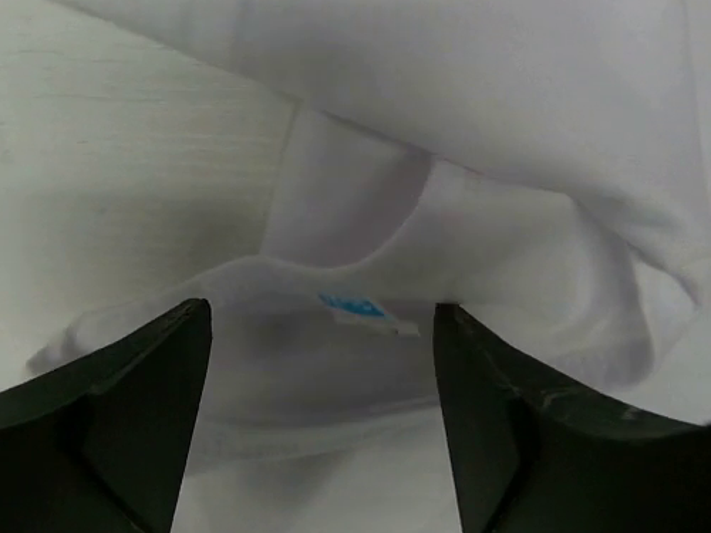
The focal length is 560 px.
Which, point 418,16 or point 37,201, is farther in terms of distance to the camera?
point 37,201

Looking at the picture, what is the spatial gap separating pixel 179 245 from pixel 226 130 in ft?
0.121

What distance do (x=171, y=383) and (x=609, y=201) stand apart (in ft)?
0.370

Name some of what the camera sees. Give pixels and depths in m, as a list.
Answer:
- blue label (356, 307): 0.157 m

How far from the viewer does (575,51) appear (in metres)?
0.132

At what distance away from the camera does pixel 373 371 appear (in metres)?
0.166

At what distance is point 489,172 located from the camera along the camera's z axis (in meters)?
0.142

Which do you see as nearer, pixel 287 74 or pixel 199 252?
pixel 287 74

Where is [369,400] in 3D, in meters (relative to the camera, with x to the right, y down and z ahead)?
(0.004, 0.041, 0.172)

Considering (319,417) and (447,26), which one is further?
(319,417)

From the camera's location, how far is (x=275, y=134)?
0.493 feet

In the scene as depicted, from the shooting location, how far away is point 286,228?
156 millimetres

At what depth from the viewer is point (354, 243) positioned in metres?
0.153

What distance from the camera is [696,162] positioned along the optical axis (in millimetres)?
149

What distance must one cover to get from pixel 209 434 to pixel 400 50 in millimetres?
129

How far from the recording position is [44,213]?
6.10 inches

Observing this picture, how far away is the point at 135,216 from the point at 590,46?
127 millimetres

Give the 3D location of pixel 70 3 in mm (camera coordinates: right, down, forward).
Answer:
(-71, -66, 134)
